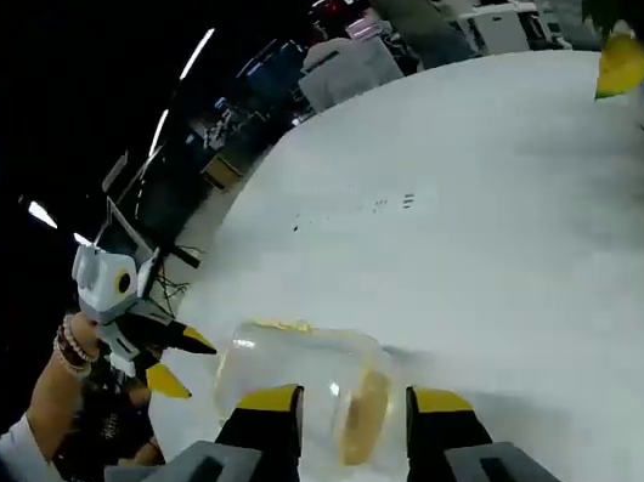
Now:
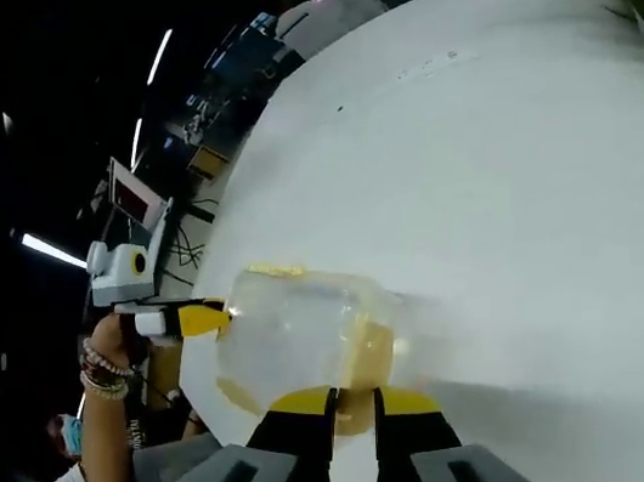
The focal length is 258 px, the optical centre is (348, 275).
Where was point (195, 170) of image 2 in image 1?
[207, 177]
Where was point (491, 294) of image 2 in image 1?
out of view
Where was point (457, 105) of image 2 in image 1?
[372, 299]
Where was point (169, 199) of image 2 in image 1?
[156, 248]
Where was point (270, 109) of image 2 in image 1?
[265, 169]
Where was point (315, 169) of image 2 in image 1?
[259, 297]
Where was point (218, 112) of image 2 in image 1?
[242, 122]
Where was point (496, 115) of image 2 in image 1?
[394, 336]
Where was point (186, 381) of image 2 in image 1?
[151, 411]
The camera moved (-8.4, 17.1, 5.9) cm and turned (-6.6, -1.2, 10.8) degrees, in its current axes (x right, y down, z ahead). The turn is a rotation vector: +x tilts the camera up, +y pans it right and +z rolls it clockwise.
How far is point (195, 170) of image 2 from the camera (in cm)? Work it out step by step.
Match in image 1: (207, 177)
Lens distortion: too large to triangulate
Estimated depth ≈ 452.8 cm
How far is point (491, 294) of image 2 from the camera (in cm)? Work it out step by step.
Match in image 1: out of view, so can't triangulate
Estimated depth ≈ 15.2 cm
